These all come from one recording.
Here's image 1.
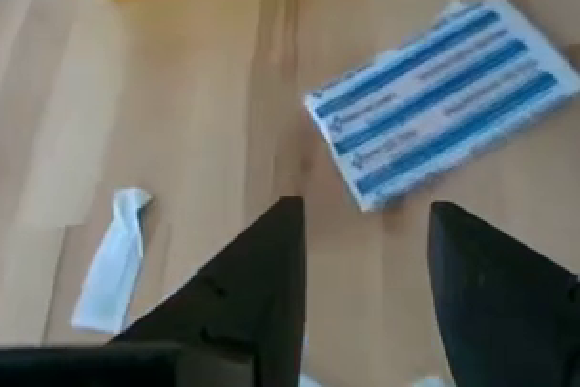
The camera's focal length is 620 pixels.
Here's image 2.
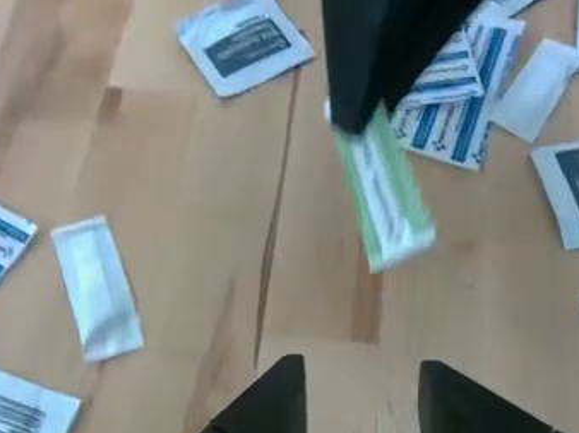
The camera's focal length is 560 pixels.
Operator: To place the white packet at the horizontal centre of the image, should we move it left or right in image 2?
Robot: right
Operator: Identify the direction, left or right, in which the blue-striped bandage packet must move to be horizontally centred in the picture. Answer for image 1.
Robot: left
